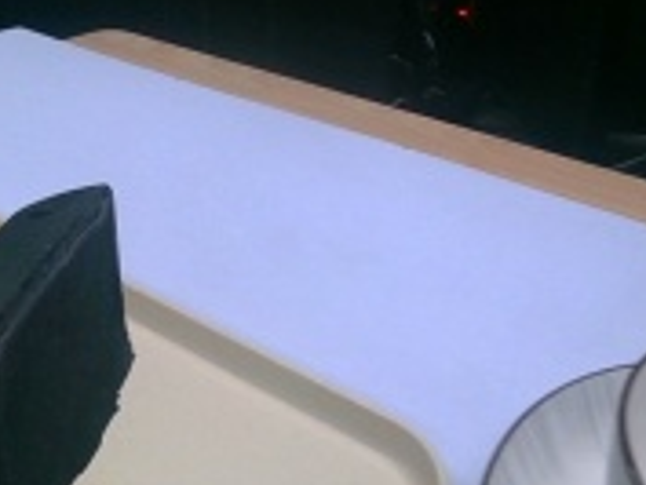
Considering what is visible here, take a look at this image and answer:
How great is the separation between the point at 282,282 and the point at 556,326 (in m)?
0.12

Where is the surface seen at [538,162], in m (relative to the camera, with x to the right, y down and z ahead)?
(0.145, -0.055, 0.533)

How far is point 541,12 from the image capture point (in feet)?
6.01

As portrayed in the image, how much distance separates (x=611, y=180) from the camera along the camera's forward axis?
0.51 meters

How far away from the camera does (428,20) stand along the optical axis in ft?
6.38

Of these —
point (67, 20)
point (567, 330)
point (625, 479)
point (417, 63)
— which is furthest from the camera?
point (417, 63)

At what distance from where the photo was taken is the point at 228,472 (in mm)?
272

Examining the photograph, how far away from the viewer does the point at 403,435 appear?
0.28 metres

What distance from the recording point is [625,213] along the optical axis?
0.47m

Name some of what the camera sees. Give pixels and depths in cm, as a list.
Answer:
- cream tray [355, 450]: 28.2 cm

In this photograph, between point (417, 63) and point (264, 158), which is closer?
point (264, 158)

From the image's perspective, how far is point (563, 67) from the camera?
1818 mm

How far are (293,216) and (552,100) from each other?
159.0 cm

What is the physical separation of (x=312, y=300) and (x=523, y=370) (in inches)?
3.82

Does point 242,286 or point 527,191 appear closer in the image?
point 242,286

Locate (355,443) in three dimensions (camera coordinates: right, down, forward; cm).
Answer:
(1.1, 7.0, 28.4)

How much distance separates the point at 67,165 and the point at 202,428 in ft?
0.78

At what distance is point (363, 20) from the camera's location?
1.67 m
